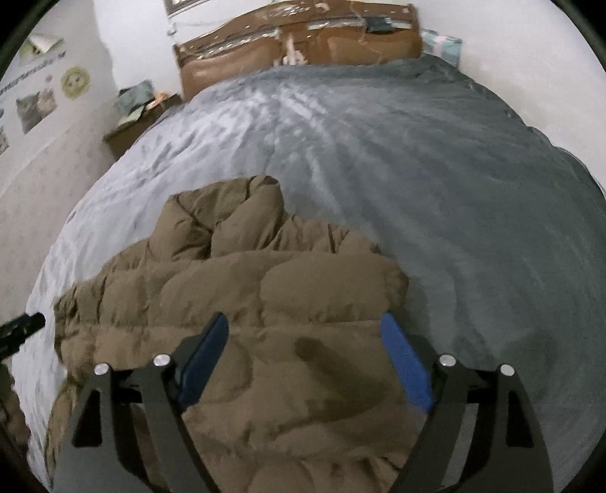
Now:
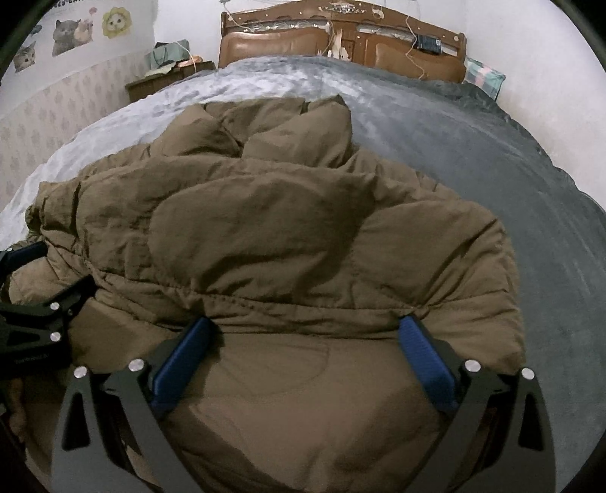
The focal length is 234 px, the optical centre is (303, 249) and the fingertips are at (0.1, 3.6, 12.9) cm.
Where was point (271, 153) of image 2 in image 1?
[227, 245]
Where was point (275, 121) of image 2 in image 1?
[230, 206]
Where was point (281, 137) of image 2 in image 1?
[233, 227]
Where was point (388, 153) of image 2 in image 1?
[325, 198]
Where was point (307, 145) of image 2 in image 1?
[249, 231]
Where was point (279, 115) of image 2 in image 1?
[231, 199]
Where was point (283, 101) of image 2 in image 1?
[232, 184]
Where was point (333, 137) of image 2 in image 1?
[265, 219]
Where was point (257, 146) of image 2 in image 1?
[219, 241]
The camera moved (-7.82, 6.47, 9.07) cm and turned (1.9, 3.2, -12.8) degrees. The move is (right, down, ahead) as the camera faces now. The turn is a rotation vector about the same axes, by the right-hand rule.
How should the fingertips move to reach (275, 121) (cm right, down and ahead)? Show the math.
Match in image 1: (230, 206)
Lens distortion: too large to triangulate
Depth: about 22.9 cm
Right of the camera: about -3.0 cm
Down from the camera: about -14.1 cm
Offset = (right, down, depth) - fingertips = (-3.0, -14.1, 22.9) - (0.1, 3.6, 12.9) = (-3.1, -17.7, 10.0) cm
Between the fingers? no
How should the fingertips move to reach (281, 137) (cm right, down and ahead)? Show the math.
Match in image 1: (233, 227)
Lens distortion: too large to triangulate
Depth: about 19.1 cm
Right of the camera: about -2.0 cm
Down from the camera: about -10.0 cm
Offset = (right, down, depth) - fingertips = (-2.0, -10.0, 19.1) - (0.1, 3.6, 12.9) = (-2.1, -13.6, 6.2) cm
Between the fingers? no
